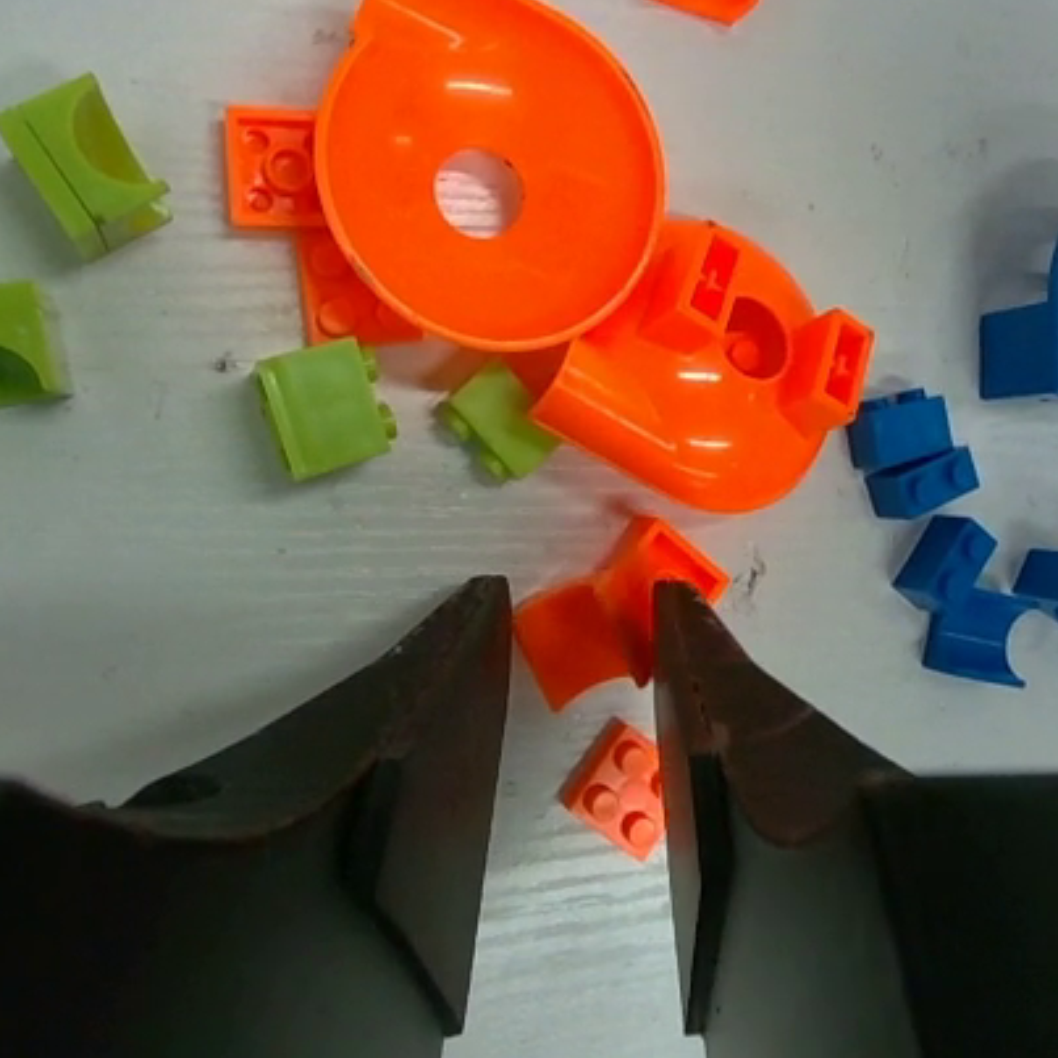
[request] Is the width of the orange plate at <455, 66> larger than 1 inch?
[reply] Yes
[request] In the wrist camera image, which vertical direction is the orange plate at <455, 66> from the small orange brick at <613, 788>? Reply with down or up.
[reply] Up
